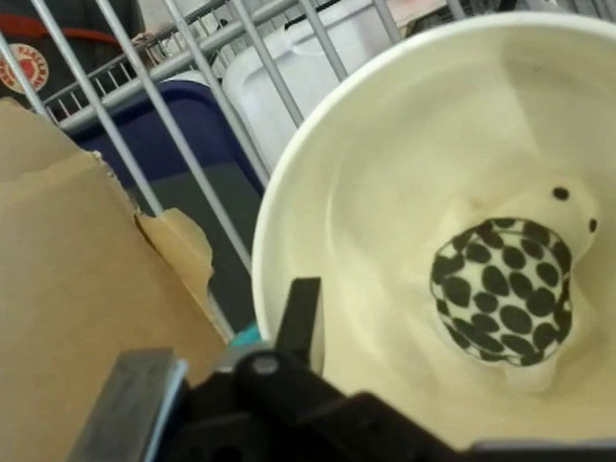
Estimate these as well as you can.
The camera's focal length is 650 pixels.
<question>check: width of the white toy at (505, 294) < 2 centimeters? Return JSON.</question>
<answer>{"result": false}</answer>
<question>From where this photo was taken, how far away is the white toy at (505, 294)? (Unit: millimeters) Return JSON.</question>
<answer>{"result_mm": 203}</answer>
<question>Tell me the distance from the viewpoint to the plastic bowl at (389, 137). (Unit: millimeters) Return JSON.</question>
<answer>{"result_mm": 181}</answer>
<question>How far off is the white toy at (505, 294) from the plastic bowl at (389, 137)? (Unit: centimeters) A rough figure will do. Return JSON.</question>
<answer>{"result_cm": 6}</answer>
